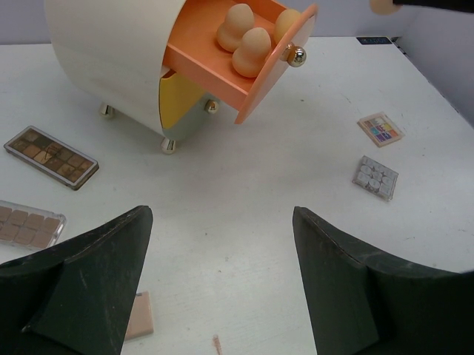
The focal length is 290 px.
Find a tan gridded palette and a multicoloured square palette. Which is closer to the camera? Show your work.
Tan gridded palette: at (27, 227), depth ≈ 36.4 cm
Multicoloured square palette: at (382, 131), depth ≈ 59.3 cm
Comparison: 36.4 < 59.3
Closer to the camera: tan gridded palette
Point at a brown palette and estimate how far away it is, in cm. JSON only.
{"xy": [35, 147], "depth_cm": 42.9}
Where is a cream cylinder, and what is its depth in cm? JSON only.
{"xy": [109, 42], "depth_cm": 31.7}
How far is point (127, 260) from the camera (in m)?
0.12
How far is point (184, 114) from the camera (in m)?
0.40
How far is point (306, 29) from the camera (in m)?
0.34
